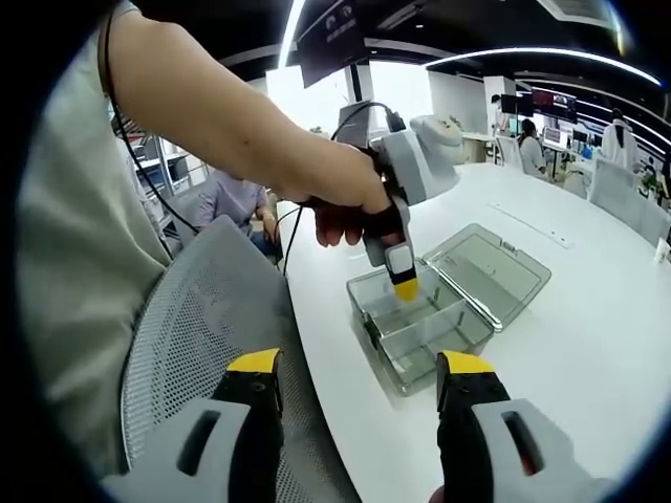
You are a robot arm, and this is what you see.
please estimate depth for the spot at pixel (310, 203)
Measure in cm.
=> about 20.5 cm
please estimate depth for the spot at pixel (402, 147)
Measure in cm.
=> about 15.8 cm
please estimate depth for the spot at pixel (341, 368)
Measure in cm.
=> about 23.6 cm
